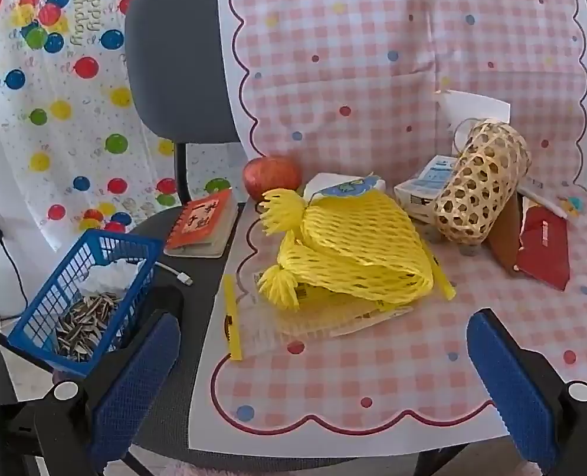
(1) whats closer to the camera the pink gingham sheet at (376, 58) or the red apple at (271, 174)
Solution: The pink gingham sheet is closer to the camera.
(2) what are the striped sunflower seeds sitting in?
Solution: the blue plastic basket
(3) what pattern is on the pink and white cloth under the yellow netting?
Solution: checkered
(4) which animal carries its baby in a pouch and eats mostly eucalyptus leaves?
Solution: a koala
(5) Quick one: depth of the tipped bamboo basket at (480, 189)?
Solution: That's 33.6 cm.
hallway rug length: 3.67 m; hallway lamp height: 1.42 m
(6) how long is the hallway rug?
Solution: 3.67 m
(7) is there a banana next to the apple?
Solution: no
